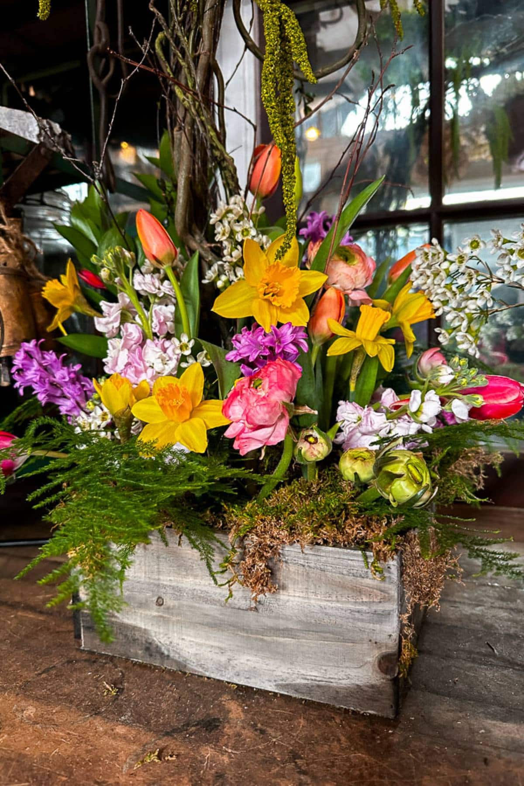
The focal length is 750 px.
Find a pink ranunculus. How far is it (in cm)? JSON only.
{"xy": [261, 406], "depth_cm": 51.6}
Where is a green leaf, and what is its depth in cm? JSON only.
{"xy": [344, 224], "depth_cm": 58.6}
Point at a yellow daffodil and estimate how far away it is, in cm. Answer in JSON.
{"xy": [270, 287], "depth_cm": 56.3}
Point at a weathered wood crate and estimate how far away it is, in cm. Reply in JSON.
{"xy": [272, 632], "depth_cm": 57.8}
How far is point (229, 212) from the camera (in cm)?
62.2
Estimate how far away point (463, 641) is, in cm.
65.4
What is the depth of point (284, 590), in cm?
57.2
